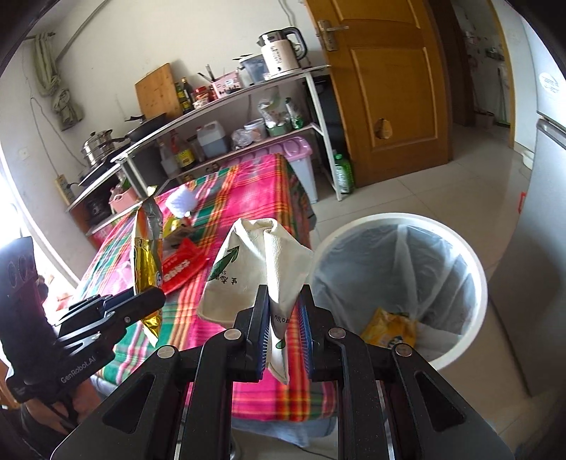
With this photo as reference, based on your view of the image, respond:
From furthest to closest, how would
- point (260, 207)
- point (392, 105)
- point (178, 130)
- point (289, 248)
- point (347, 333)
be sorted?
point (178, 130) > point (392, 105) > point (260, 207) > point (289, 248) > point (347, 333)

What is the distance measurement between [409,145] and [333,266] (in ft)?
3.889

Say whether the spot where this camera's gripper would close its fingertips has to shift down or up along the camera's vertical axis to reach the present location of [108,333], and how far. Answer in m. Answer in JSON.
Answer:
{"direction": "down", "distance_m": 0.024}

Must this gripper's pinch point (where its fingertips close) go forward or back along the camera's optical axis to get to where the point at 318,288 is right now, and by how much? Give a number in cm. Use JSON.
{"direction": "forward", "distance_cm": 15.4}

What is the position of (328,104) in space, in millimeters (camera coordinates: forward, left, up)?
(1023, -261, 739)

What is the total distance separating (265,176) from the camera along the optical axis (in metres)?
0.452

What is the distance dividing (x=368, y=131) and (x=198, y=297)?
115.9 centimetres

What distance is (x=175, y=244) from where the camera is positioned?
335mm

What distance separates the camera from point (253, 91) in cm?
89.2

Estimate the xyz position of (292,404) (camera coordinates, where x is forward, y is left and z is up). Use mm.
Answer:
(131, -8, -128)

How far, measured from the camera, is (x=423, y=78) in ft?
2.587

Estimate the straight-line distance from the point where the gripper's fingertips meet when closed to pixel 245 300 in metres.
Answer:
0.026

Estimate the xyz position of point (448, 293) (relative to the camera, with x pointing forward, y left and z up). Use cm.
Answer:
(25.0, -25.2, -8.4)

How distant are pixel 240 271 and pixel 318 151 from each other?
4.665 feet

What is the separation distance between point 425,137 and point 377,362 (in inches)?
57.51

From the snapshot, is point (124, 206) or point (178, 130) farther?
point (178, 130)

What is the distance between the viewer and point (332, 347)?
0.241ft

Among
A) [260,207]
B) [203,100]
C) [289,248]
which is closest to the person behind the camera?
[289,248]

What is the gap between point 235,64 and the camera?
879mm

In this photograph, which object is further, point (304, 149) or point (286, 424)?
point (304, 149)

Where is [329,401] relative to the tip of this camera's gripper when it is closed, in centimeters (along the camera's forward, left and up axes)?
(4.3, -4.8, -13.0)

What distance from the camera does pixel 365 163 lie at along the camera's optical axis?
44.45 inches

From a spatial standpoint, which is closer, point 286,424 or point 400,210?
point 286,424

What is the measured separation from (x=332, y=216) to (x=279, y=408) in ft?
3.449

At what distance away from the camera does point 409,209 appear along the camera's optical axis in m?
0.967

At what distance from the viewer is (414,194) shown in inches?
40.75

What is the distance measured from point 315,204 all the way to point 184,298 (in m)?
1.063
